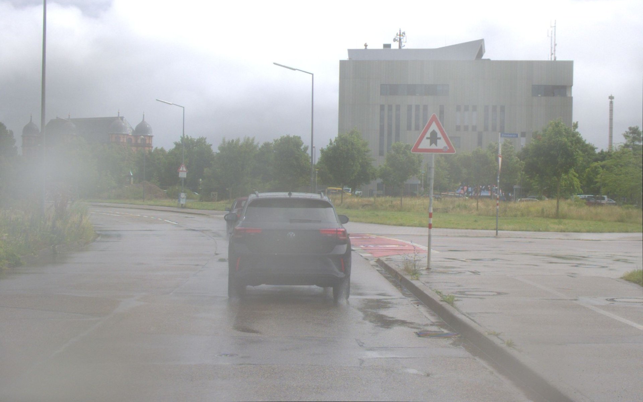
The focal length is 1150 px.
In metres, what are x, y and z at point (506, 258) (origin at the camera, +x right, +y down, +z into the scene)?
(3.40, 1.11, 20.80)

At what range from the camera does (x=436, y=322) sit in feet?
47.6

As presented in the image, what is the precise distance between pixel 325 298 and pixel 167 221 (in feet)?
7.83

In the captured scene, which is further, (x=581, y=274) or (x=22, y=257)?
(x=22, y=257)

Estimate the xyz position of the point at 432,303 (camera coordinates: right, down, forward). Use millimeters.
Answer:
(1619, 1500, 16363)

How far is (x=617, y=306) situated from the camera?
14.9 meters

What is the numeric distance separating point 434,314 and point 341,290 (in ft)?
4.97

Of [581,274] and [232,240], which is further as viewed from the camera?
[581,274]

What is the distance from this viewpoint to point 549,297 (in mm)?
16191

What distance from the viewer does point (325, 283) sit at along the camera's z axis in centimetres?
1557

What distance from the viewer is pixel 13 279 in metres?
23.0

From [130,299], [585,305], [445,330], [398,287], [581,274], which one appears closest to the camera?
[445,330]

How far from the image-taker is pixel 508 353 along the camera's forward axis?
34.7ft

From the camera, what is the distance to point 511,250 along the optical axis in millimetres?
20839

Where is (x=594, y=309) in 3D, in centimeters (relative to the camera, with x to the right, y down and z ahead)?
(346, 140, 1441)

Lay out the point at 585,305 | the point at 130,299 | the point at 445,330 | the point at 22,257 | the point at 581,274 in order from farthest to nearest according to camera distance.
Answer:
the point at 22,257 → the point at 581,274 → the point at 130,299 → the point at 585,305 → the point at 445,330

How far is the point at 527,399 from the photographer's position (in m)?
8.98

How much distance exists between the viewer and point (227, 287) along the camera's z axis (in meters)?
15.5

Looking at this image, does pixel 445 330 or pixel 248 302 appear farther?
pixel 248 302

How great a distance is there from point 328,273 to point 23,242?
37.9ft

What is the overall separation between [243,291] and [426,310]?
8.22 ft

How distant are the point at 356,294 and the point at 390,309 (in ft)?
1.75

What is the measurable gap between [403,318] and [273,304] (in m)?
1.81
